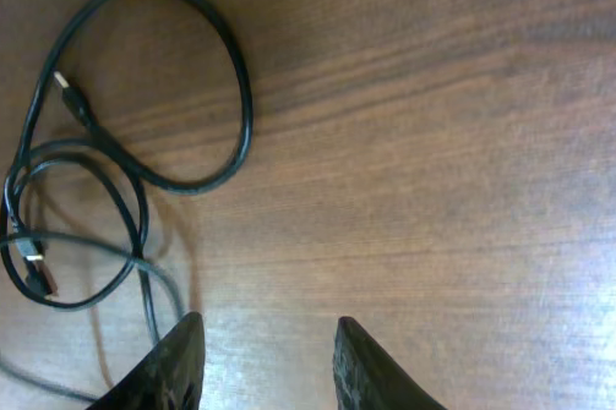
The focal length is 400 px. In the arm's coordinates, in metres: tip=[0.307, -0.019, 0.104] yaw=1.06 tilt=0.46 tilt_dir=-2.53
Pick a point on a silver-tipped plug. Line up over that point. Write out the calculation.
Silver-tipped plug: at (69, 92)
Where the gripper would land: (369, 211)
Error right in the picture ≈ -0.195 m
Error up in the picture ≈ 0.057 m
Picture right, in the arm's axes = (cos(yaw), sin(yaw)) = (cos(1.06), sin(1.06)) = (0.489, 0.872)
Picture up, in the arm's axes = (-sin(yaw), cos(yaw)) = (-0.872, 0.489)
Move = error right · picture right + error up · picture up = -0.195 · (0.489, 0.872) + 0.057 · (-0.872, 0.489) = (-0.145, -0.142) m
Target = tip + move = (0.307, -0.019) + (-0.145, -0.142) = (0.162, -0.161) m
Length of the move = √((-0.145)² + (-0.142)²) = 0.203 m
Lined up already (within 0.02 m)? 0.203 ≥ 0.02, so no
